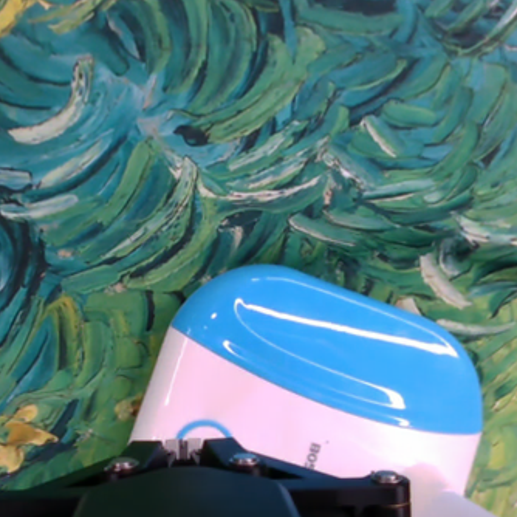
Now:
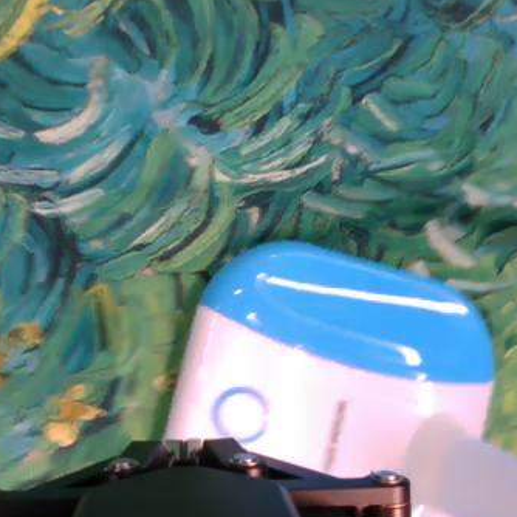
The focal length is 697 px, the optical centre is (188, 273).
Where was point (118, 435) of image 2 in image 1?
[70, 463]
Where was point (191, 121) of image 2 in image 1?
[177, 131]
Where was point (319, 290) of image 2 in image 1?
[300, 320]
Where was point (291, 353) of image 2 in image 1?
[265, 386]
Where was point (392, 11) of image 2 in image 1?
[397, 31]
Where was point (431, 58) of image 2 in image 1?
[435, 83]
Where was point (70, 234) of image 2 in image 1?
[37, 241]
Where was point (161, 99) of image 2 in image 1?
[148, 105]
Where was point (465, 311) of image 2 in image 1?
[454, 355]
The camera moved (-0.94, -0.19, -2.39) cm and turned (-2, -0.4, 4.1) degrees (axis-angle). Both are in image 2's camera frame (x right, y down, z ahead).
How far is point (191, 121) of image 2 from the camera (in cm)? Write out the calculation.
In image 1: (177, 131)
Lens distortion: small
With the camera's turn undone = (177, 131) rotated by (2, 0.4, -4.1) degrees = (171, 106)
Disparity in x = 171 - 191 = -20 px
Pixels from centre = 171 - 188 = -17 px
Depth = (focal length · move right - pixels from centre · move ahead) / disparity = (697 · (-0.94) - (-17) · (-2.39)) / (-20) = (-655.18 - 40.63) / (-20) = -695.81 / (-20) = 34.8 cm
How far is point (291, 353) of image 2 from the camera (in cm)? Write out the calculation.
In image 1: (265, 386)
Lens distortion: small
With the camera's turn undone = (265, 386) rotated by (2, 0.4, -4.1) degrees = (277, 355)
Disparity in x = 277 - 291 = -14 px
Pixels from centre = 277 - 188 = 89 px
Depth = (focal length · move right - pixels from centre · move ahead) / disparity = (697 · (-0.94) - 89 · (-2.39)) / (-14) = (-655.18 - (-212.71)) / (-14) = -442.47 / (-14) = 31.6 cm
